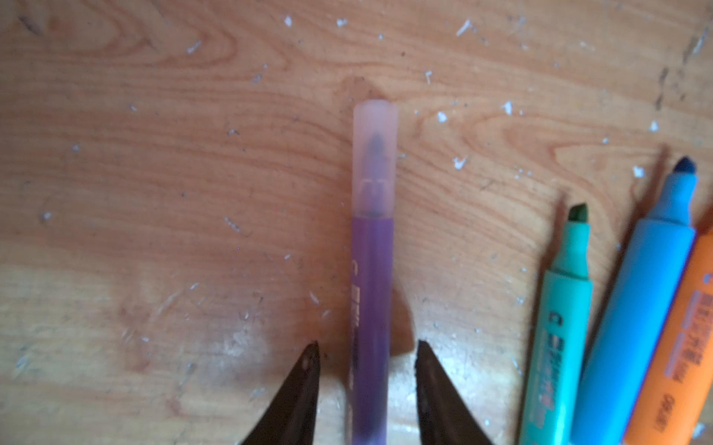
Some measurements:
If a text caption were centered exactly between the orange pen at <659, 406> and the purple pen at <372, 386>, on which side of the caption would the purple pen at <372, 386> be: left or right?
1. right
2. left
2
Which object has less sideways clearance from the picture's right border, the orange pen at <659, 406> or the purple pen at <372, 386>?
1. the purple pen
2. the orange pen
2
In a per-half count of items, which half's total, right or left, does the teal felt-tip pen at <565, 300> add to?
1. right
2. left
1
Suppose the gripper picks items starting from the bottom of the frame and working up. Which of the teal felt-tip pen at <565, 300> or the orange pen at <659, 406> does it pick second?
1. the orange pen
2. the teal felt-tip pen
2
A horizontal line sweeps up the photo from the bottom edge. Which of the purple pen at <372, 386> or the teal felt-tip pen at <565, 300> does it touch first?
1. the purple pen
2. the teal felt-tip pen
1
